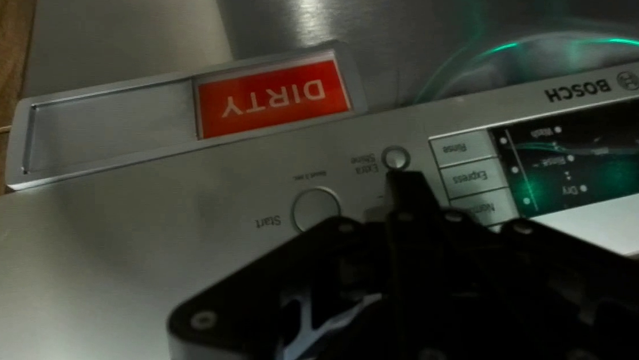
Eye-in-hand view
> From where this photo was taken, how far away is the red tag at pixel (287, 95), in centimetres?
22
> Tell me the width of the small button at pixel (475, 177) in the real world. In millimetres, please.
14
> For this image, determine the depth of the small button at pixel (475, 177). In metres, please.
0.19
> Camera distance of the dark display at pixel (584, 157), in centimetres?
20
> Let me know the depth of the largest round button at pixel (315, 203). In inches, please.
7
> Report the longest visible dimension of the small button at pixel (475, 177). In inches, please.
1
